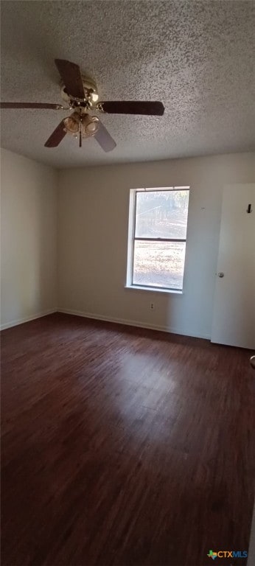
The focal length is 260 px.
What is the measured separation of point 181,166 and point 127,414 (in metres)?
3.33

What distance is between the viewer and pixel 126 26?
1462mm

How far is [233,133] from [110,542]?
3.51 m

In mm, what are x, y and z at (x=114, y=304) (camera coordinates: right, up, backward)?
(-224, -378, -4441)

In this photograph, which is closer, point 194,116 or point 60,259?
point 194,116

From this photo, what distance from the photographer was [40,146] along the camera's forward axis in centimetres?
344

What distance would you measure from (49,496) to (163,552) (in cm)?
63

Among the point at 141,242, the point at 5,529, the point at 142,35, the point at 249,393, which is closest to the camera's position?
the point at 5,529

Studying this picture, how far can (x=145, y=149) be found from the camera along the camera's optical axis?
11.2 feet

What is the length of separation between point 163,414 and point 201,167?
322 centimetres

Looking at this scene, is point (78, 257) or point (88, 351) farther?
point (78, 257)

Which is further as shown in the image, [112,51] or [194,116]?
[194,116]

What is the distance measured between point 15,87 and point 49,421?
8.83ft

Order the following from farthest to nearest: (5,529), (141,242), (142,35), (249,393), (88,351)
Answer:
(141,242)
(88,351)
(249,393)
(142,35)
(5,529)

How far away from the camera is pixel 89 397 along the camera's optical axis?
89.4 inches

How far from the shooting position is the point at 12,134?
3.04 meters

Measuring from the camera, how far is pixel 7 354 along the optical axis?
304 centimetres

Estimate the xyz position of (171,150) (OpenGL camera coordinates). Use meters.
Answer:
(0.59, 1.77, -3.42)

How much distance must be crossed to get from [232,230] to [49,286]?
3.25m

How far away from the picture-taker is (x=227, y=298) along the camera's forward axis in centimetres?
350

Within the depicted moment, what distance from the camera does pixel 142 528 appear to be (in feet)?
4.10

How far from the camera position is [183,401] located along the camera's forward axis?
7.46 feet

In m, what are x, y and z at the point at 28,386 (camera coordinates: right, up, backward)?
(-0.94, -0.98, -2.42)
